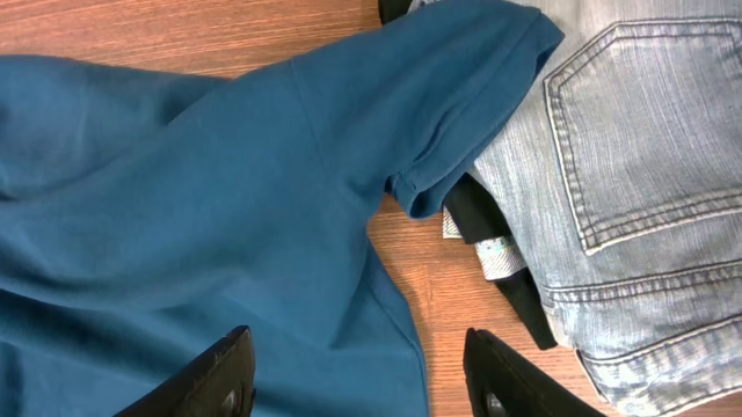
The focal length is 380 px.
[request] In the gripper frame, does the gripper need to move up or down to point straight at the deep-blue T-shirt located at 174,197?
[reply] Down.
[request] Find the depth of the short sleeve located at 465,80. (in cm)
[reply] 20.6 cm.
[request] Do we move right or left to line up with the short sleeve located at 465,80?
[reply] Right.
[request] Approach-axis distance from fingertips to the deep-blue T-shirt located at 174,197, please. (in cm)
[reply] 18.7 cm.
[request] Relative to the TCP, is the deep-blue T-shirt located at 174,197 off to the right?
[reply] No.
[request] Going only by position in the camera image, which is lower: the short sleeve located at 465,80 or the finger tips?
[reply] The finger tips.
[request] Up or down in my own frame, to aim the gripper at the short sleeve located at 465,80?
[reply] Up.
